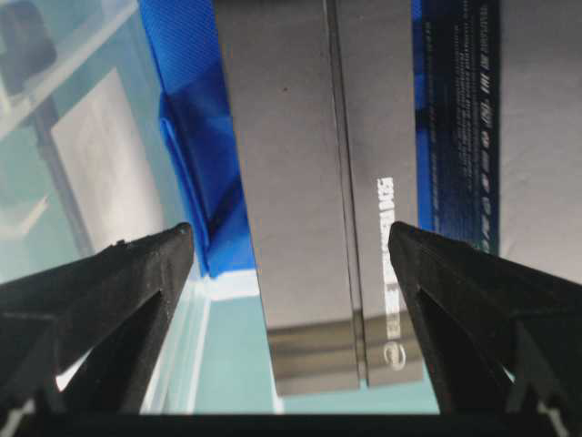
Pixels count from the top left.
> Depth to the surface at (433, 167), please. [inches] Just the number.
10.0
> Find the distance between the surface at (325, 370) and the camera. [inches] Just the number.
8.0
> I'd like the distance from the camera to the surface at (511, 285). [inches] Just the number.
4.2
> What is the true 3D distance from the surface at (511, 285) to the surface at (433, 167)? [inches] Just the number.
6.0
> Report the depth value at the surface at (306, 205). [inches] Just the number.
6.8
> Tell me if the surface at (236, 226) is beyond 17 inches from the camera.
Nope.
